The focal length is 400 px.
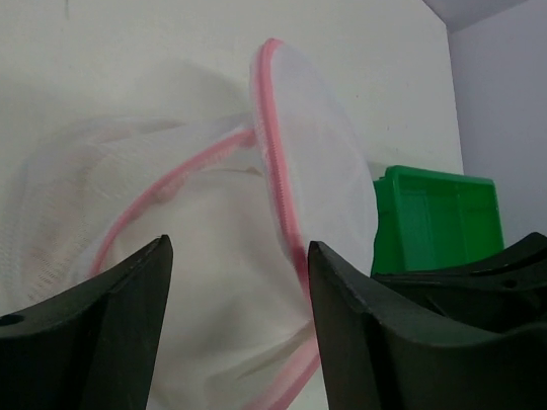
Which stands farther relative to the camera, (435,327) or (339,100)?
(339,100)

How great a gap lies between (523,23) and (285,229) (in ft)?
2.759

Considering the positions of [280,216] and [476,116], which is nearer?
[280,216]

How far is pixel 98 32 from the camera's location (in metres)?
0.274

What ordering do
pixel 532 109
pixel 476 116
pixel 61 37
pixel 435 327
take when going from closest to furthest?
pixel 435 327 → pixel 61 37 → pixel 532 109 → pixel 476 116

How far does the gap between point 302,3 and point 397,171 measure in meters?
0.223

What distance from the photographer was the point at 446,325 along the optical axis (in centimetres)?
7.4

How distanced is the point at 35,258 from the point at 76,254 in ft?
0.074

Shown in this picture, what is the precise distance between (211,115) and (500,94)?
0.678 m

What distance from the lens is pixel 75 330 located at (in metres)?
0.071

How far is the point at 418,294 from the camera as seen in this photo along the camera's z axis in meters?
0.243

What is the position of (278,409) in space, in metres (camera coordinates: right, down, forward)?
(0.002, 0.094, 0.182)

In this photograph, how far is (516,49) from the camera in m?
0.769

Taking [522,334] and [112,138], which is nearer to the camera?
[522,334]

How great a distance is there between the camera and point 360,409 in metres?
0.080

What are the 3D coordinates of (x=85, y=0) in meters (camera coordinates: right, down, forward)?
(-0.132, -0.144, 0.269)

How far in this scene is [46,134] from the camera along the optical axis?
240 mm

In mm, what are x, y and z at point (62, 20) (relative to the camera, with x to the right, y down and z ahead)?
(-142, -124, 256)

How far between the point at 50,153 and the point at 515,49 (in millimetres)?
844

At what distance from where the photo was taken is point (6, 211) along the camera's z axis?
0.721 feet

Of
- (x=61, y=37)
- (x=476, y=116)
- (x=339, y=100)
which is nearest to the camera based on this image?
(x=61, y=37)

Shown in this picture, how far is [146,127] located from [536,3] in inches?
31.89

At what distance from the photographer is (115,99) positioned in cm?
27.7
